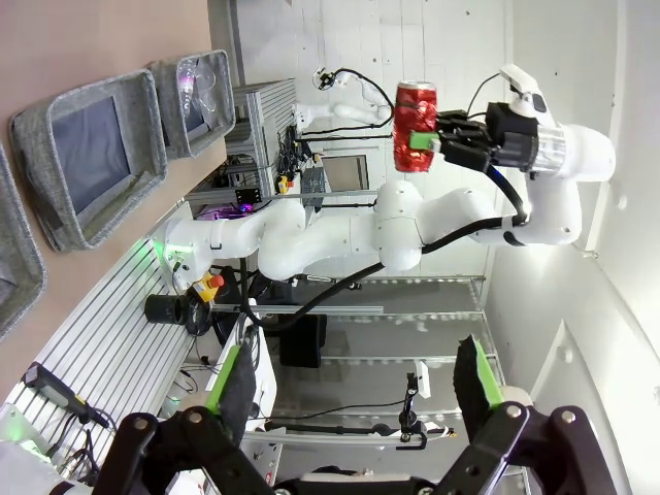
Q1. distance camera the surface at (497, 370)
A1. The surface at (497, 370) sits 3.13 metres from the camera.

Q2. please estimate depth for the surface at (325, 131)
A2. The distance from the camera to the surface at (325, 131) comes out to 2.84 metres.

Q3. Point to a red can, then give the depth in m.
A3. (416, 126), 0.47 metres

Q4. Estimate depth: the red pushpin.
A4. I don't see a red pushpin.

